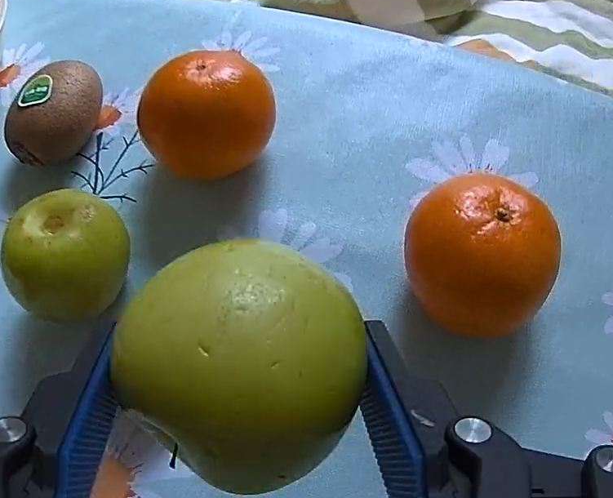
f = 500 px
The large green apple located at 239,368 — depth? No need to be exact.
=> 0.08 m
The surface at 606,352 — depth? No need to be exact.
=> 0.18 m
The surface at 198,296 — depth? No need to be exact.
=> 0.09 m
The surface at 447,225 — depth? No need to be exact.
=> 0.16 m
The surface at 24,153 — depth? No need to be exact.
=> 0.21 m
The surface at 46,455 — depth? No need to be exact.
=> 0.07 m
